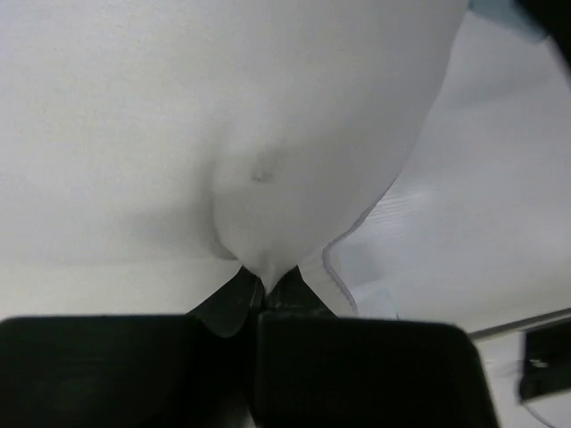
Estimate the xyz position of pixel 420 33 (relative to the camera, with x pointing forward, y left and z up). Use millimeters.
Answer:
(258, -101, 137)

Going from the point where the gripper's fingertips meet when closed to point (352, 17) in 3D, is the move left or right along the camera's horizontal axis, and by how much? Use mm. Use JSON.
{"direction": "right", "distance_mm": 53}

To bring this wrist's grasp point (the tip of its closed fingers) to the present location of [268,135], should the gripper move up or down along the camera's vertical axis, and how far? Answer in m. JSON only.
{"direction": "up", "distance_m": 0.079}

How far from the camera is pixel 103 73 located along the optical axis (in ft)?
0.829

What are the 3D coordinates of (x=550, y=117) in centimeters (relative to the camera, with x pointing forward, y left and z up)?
(30.3, -23.2, 8.7)

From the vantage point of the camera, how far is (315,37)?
9.59 inches

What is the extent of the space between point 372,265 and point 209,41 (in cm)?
24.2

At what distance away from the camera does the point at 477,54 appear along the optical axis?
278mm

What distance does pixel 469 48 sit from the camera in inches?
10.85

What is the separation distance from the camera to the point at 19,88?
0.842ft

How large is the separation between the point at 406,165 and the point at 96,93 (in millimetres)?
256

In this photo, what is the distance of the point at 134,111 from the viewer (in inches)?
10.29

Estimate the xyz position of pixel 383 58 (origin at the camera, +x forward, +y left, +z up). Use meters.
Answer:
(0.258, -0.072, 0.118)

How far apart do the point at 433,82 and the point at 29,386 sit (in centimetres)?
31.2

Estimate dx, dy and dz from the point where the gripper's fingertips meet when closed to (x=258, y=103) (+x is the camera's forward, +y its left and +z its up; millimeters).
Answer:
(106, 14, 99)

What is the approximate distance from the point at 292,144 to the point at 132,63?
129mm

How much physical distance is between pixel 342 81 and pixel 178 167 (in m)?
0.141

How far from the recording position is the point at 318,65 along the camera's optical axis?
25.1cm

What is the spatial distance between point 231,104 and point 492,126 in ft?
0.735

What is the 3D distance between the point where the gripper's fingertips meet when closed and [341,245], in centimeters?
19.2

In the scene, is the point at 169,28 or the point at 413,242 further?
the point at 413,242

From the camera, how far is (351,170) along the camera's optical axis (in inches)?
11.57

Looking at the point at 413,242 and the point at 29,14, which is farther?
the point at 413,242

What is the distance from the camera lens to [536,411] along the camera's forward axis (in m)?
0.445
